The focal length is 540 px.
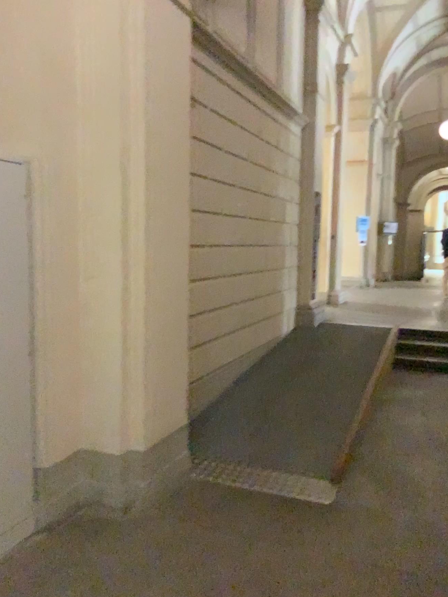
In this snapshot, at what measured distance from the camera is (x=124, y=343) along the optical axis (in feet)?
9.83

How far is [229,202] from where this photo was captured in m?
4.86

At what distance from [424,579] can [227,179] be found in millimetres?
3395

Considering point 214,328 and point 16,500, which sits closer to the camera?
point 16,500

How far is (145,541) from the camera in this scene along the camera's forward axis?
2765 mm

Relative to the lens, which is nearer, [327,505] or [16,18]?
[16,18]

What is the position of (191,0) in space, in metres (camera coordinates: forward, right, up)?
(4.08, -0.25, 2.26)

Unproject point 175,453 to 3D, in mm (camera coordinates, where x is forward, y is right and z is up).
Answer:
(3447, -302, -978)

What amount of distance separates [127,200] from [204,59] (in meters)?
2.06

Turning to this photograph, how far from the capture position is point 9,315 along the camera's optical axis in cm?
259

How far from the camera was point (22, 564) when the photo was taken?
8.39 ft

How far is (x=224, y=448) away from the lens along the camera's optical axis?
153 inches

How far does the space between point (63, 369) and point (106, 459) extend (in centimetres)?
59

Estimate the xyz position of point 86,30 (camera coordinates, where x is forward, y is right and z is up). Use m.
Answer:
(2.83, -0.72, 1.40)

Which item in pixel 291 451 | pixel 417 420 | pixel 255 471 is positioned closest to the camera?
pixel 255 471

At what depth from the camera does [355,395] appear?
497 cm

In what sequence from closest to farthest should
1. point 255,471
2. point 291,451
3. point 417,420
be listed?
point 255,471 < point 291,451 < point 417,420

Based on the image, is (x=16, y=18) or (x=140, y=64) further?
(x=140, y=64)

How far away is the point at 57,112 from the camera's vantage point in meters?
2.77

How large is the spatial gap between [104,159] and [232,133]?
224cm

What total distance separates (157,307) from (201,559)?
134 cm

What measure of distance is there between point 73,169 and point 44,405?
4.08 feet

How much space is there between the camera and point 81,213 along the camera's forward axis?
2.95m
